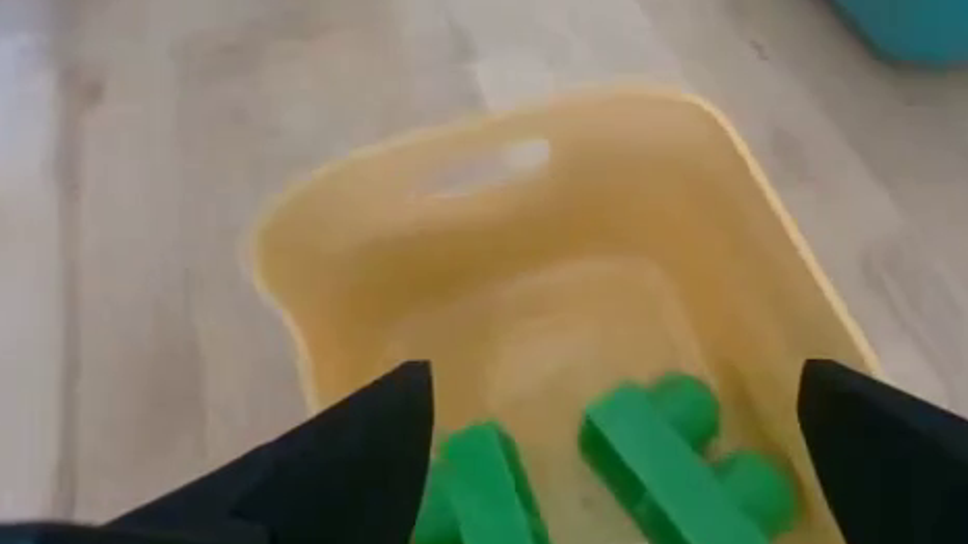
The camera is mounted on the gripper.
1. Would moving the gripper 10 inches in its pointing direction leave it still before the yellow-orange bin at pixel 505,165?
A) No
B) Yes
A
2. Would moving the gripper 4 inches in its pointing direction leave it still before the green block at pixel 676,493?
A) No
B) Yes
A
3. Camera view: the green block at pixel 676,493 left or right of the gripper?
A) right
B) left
A
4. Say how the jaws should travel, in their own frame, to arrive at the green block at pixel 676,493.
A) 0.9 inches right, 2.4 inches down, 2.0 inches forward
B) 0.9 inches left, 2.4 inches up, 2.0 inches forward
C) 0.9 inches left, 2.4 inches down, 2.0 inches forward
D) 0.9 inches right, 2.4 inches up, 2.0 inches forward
A
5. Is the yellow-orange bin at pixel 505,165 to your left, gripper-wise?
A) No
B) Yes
B
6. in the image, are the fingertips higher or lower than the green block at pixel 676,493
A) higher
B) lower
A
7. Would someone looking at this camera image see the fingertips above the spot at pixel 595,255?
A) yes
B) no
B
